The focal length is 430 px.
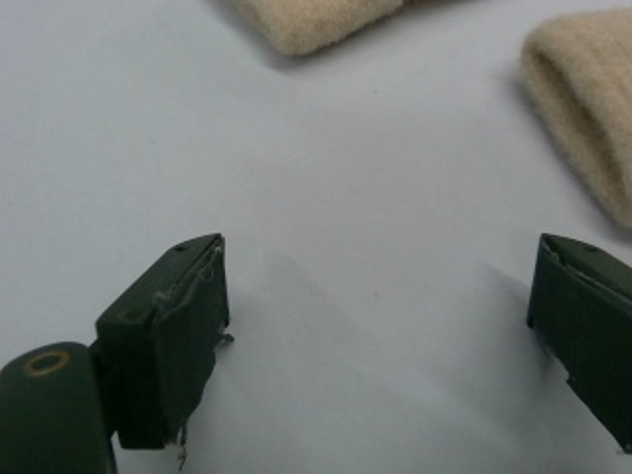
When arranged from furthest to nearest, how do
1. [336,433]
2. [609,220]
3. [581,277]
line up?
[609,220] > [336,433] > [581,277]

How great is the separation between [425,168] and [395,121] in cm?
2.0

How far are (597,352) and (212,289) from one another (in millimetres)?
69

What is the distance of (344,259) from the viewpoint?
0.370 ft

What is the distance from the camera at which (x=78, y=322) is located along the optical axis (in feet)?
0.357

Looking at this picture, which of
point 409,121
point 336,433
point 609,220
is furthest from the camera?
point 409,121

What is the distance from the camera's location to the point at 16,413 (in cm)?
5.3

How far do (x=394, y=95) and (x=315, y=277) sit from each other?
0.069 metres

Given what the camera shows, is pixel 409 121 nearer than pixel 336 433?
No

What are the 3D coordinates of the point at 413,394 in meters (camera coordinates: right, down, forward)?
(0.022, 0.036, 0.096)

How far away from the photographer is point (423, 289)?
0.108 metres

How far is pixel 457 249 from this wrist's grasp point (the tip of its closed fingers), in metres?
0.023

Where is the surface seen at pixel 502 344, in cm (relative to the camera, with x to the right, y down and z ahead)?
(4.5, 2.6, 10.0)

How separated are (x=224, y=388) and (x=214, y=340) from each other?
21 millimetres

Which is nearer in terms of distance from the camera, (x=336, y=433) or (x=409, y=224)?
(x=336, y=433)

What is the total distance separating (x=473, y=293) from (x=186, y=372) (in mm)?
71

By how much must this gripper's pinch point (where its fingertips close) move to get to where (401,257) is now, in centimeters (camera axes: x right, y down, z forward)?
(0.7, -0.3, 0.1)

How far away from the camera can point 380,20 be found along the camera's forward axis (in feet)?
0.523

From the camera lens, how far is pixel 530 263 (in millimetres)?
110

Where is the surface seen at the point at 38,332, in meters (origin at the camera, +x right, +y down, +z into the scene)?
(-0.067, 0.023, 0.108)

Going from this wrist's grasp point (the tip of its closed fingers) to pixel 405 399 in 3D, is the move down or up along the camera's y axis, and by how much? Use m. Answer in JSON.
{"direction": "down", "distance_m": 0.028}

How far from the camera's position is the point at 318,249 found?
11.5 cm

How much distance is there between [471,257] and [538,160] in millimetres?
41

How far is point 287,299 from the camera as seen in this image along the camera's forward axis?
109 millimetres

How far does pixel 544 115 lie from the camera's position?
0.425 ft

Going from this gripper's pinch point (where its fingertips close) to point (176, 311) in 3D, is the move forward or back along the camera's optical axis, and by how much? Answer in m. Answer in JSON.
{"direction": "back", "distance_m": 0.044}

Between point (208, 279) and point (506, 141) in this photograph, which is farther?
point (506, 141)
